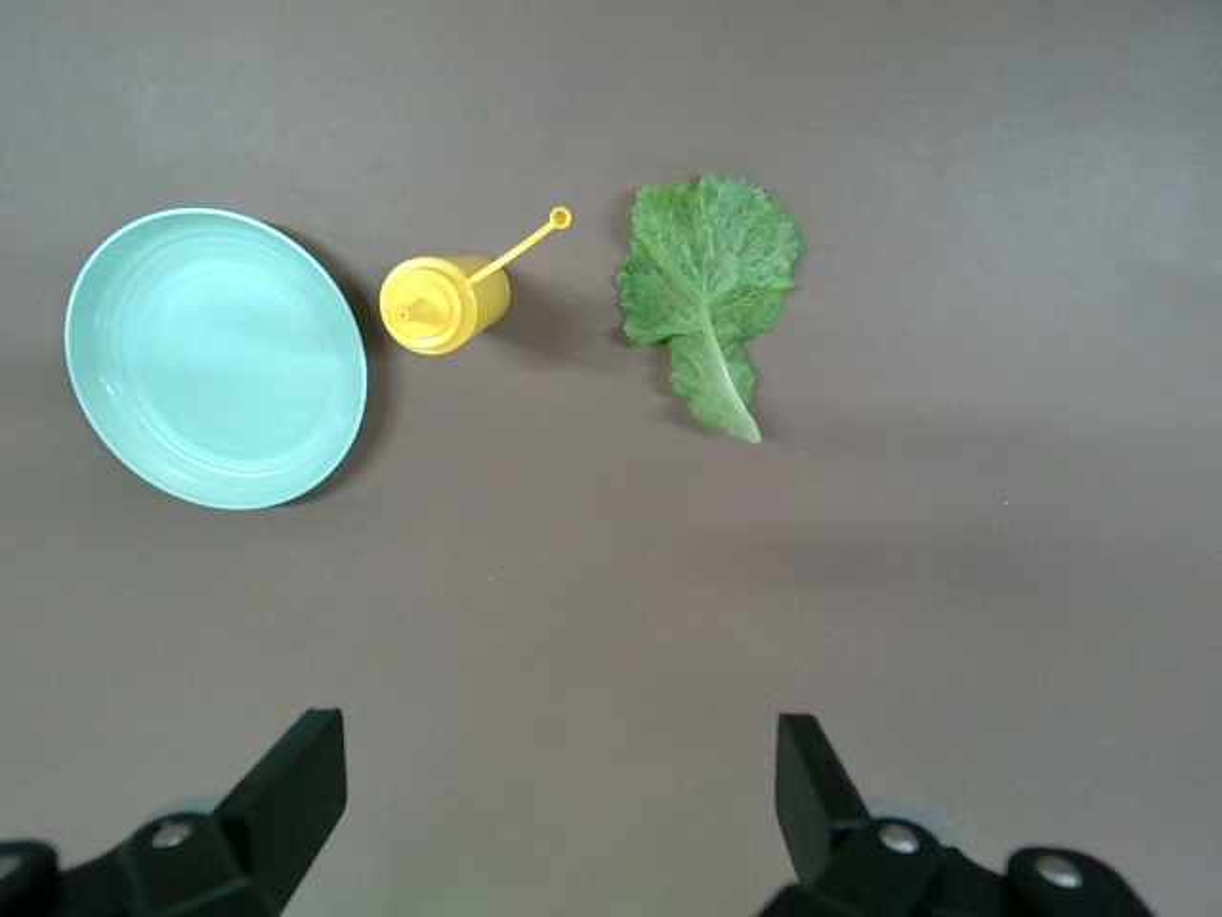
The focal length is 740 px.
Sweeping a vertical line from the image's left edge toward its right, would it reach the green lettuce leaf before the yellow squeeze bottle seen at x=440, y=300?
No
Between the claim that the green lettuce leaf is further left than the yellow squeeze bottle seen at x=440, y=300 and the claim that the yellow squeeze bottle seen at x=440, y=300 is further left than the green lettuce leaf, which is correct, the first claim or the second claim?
The second claim
